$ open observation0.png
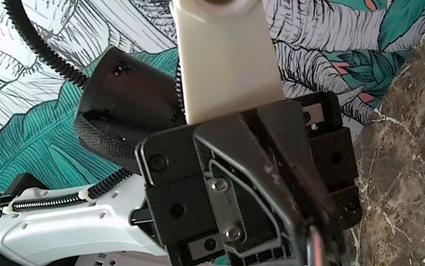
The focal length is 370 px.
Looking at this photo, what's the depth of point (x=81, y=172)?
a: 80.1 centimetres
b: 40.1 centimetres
a
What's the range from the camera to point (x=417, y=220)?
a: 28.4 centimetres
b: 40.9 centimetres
b
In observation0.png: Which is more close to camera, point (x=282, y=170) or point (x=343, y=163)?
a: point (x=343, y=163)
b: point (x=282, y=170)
b
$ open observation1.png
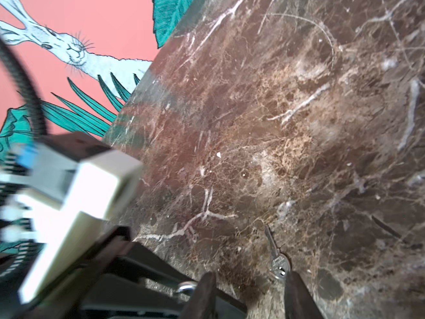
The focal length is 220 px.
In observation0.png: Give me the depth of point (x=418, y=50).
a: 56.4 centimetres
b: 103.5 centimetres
a
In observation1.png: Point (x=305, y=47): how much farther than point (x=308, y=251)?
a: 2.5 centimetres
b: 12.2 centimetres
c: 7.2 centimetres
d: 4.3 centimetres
d
